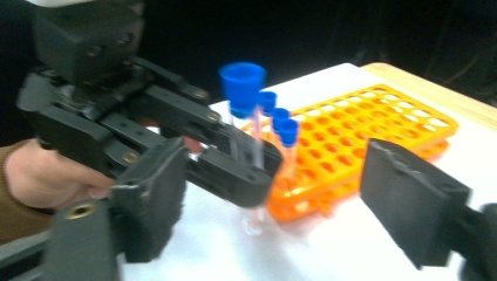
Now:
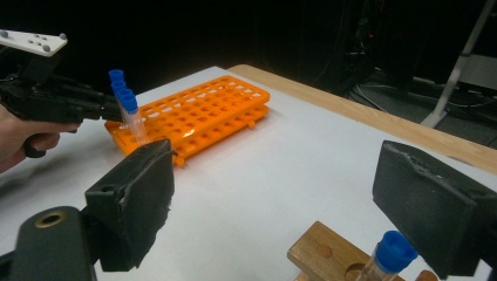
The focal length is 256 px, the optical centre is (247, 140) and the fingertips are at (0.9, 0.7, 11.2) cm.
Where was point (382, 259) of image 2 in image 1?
out of view
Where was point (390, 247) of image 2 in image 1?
out of view
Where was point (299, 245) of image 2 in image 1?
out of view
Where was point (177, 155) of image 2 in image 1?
[323, 200]
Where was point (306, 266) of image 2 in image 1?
out of view
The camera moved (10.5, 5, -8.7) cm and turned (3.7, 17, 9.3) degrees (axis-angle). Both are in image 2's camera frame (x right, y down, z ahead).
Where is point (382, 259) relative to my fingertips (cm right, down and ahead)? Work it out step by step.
Same point in image 1: out of view, so can't triangulate
Depth ≈ 13.1 cm
Right of the camera = (x − centre x) × depth ÷ focal length = (382 − 247) × 13.1 ÷ 256 = 6.9 cm
Down from the camera = (y − centre y) × depth ÷ focal length = (259 − 140) × 13.1 ÷ 256 = 6.1 cm
Offset = (right, down, depth) − fingertips = (6.9, 6.1, 13.1) − (0.9, 0.7, 11.2) = (6.0, 5.4, 1.9) cm
Between the fingers? no
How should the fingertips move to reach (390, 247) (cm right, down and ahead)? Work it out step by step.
Same point in image 1: out of view, so can't triangulate
Depth ≈ 12.7 cm
Right of the camera = (x − centre x) × depth ÷ focal length = (390 − 247) × 12.7 ÷ 256 = 7.1 cm
Down from the camera = (y − centre y) × depth ÷ focal length = (247 − 140) × 12.7 ÷ 256 = 5.3 cm
Offset = (right, down, depth) − fingertips = (7.1, 5.3, 12.7) − (0.9, 0.7, 11.2) = (6.2, 4.6, 1.5) cm
Between the fingers? no
